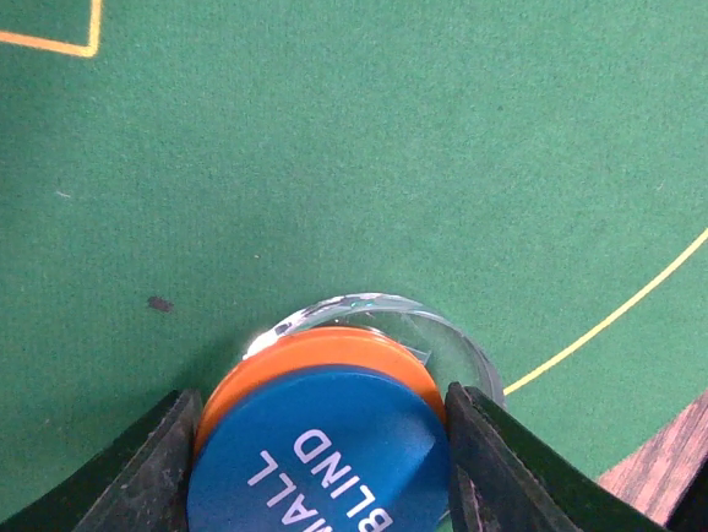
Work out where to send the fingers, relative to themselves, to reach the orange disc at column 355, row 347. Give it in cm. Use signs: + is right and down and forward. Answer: [0.6, -1.7, 0.0]
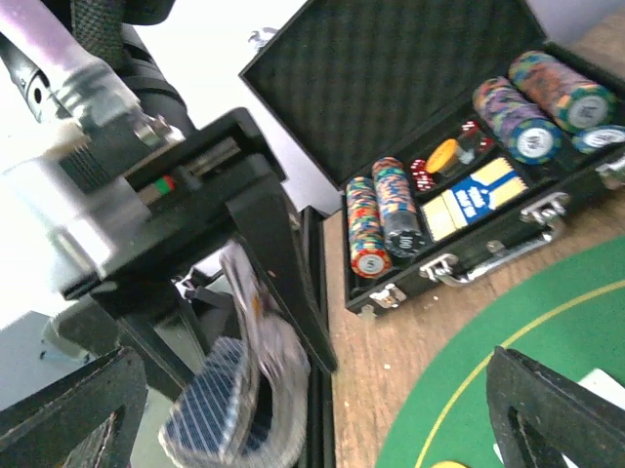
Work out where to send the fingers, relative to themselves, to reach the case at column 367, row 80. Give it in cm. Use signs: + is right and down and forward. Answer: [6.3, -4.5, 43.7]
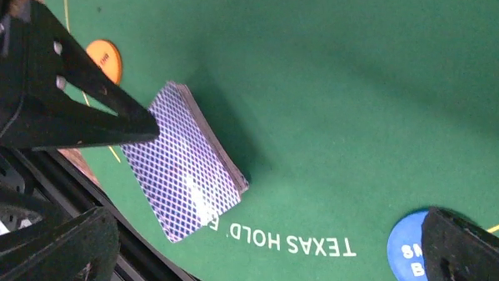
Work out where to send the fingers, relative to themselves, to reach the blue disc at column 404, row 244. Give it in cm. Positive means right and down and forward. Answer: [7.1, 6.4, 5.4]
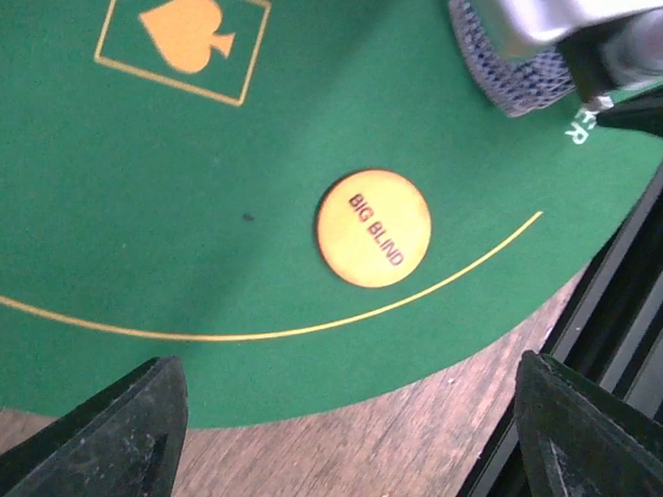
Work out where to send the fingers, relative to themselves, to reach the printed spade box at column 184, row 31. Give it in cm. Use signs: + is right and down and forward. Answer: [-6.4, -5.9, 12.1]
